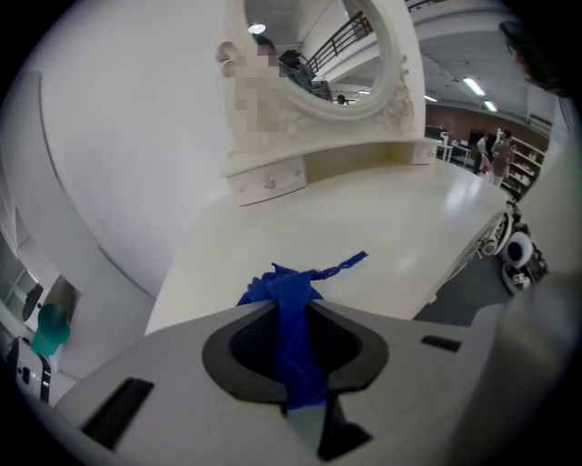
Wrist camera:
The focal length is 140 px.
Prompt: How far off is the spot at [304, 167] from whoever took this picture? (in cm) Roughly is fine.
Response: 30cm

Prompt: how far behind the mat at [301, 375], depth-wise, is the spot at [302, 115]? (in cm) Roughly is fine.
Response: mat not visible

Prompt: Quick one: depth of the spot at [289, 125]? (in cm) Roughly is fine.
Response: 32cm

